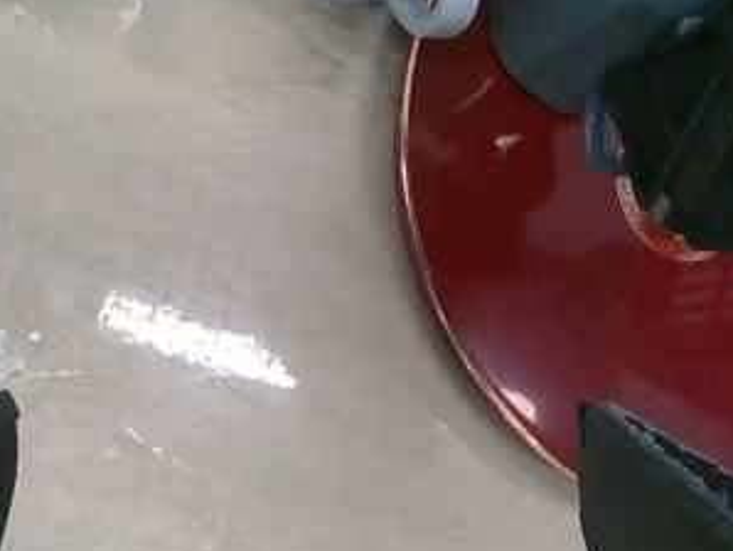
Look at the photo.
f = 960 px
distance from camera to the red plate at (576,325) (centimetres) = 41.1
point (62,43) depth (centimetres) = 34.6
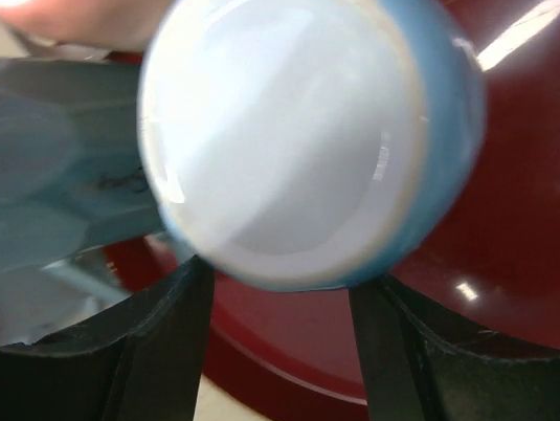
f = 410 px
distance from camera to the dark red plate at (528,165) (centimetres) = 14.5
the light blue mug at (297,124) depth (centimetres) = 9.8
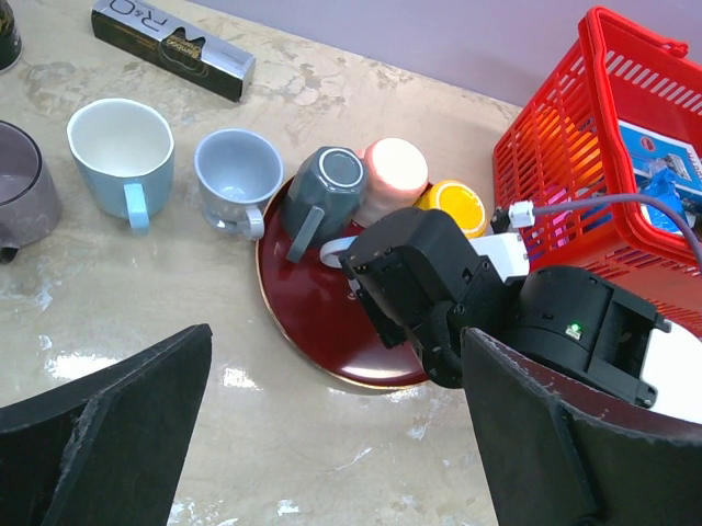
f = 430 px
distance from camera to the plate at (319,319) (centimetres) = 48.8
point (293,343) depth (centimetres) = 44.6
